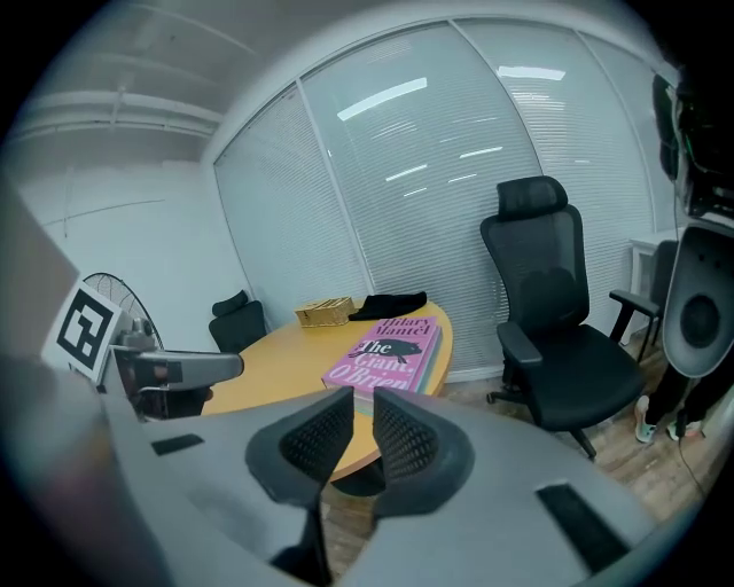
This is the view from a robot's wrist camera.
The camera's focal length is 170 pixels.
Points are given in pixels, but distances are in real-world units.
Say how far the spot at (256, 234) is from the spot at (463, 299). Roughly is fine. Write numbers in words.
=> One hundred forty-eight centimetres
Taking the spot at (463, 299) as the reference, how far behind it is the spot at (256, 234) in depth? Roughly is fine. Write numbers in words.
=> Twenty-six centimetres
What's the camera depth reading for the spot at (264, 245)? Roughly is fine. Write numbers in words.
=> One hundred fifteen centimetres
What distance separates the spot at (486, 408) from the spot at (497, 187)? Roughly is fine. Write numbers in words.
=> One hundred thirteen centimetres
